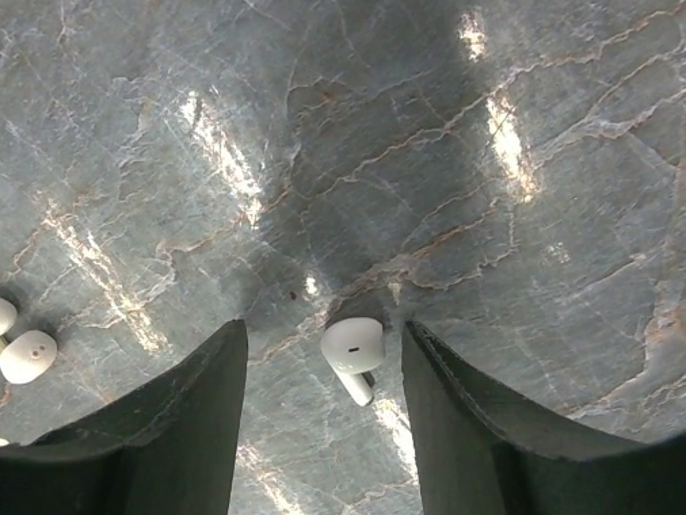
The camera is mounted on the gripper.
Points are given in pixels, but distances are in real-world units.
Length of the straight line joining the point at (126,302) and the point at (98,260)? Answer in a sentence.
Answer:
They're about 15 millimetres apart.
Say whether the point at (98,260) is located less than 100 millimetres from the camera that shot this. (yes/no)
Answer:
No.
depth of the point at (271,328)
Tell me briefly.
Answer:
Somewhere near 155 millimetres.
What's the camera depth reading for the point at (681,58)? Answer in a sentence.
Answer:
The point at (681,58) sits about 115 millimetres away.
Is the point at (218,90) more in the foreground than the point at (126,302)? (yes/no)
Answer:
Yes.
